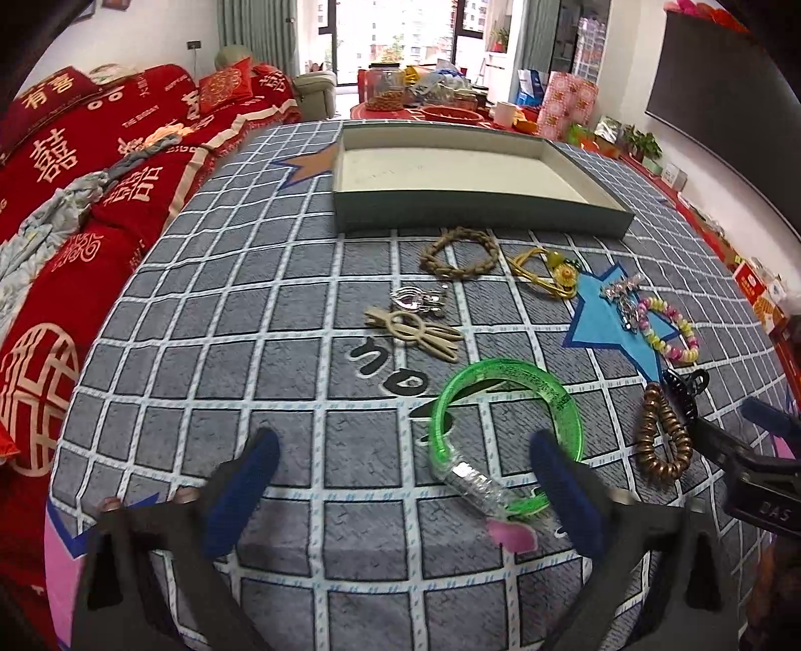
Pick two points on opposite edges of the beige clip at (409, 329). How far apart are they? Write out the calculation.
Actual span ≈ 5.3 cm
Endpoints: (365, 313), (457, 347)
Span in the image = √((457 − 365)² + (347 − 313)²) = 98 px
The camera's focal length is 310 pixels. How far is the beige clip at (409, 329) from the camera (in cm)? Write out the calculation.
Depth = focal length × actual span ÷ span in the image = 310 × 5.3 ÷ 98 = 16.8 cm
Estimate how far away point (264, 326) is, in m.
0.169
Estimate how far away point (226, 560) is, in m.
0.092
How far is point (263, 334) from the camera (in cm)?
16.5
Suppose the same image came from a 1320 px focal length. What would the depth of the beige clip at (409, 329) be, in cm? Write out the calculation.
Depth = focal length × actual span ÷ span in the image = 1320 × 5.3 ÷ 98 = 71.4 cm
